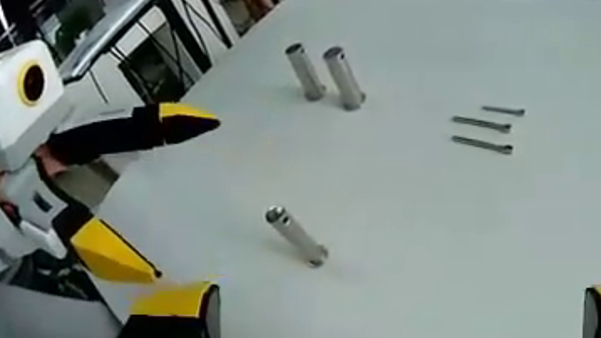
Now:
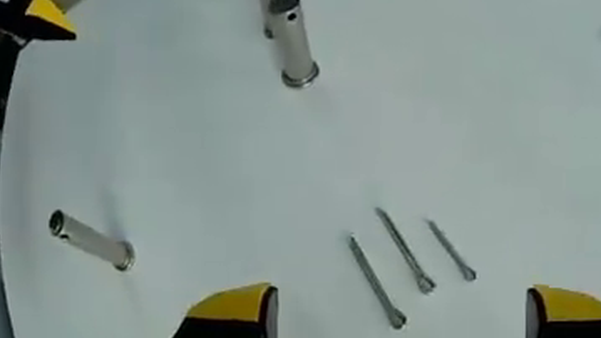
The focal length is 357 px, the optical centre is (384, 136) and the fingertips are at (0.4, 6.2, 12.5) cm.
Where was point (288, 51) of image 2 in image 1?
[343, 87]
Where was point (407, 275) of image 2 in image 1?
[492, 130]
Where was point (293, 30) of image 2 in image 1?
[344, 69]
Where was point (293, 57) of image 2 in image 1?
[348, 91]
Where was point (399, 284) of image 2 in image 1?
[492, 136]
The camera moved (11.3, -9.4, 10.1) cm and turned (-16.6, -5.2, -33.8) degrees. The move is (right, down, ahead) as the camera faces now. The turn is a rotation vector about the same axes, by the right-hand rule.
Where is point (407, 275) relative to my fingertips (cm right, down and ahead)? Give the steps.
Match in image 1: (492, 130)
Lens distortion: small
Corrected for the turn = (492, 130) rotated by (16.6, 5.2, 33.8) degrees = (544, 103)
Parallax in y = 103 − 275 = -172 px
Pixels from centre = 103 − 136 = -33 px
Depth = (focal length × move down − pixels from centre × move ahead) / parallax = (357 × (-9.4) − (-33) × 10.1) / (-172) = (-3355.8 − (-333.3)) / (-172) = -3022.5 / (-172) = 17.6 cm
Right of the camera ≈ 1.2 cm
Down from the camera ≈ 7.2 cm
From the fingertips = (right, down, depth) − fingertips = (1.2, 7.2, 17.6) − (0.4, 6.2, 12.5) = (0.8, 1.0, 5.1) cm
Between the fingers? no
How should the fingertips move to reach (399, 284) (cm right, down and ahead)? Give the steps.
Match in image 1: (492, 136)
Lens distortion: small
Corrected for the turn = (492, 136) rotated by (16.6, 5.2, 33.8) degrees = (540, 108)
Parallax in y = 108 − 284 = -176 px
Pixels from centre = 108 − 136 = -28 px
Depth = (focal length × move down − pixels from centre × move ahead) / parallax = (357 × (-9.4) − (-28) × 10.1) / (-176) = (-3355.8 − (-282.8)) / (-176) = -3073 / (-176) = 17.5 cm
Right of the camera ≈ 0.8 cm
Down from the camera ≈ 7.7 cm
From the fingertips = (right, down, depth) − fingertips = (0.8, 7.7, 17.5) − (0.4, 6.2, 12.5) = (0.4, 1.5, 5.0) cm
Between the fingers? no
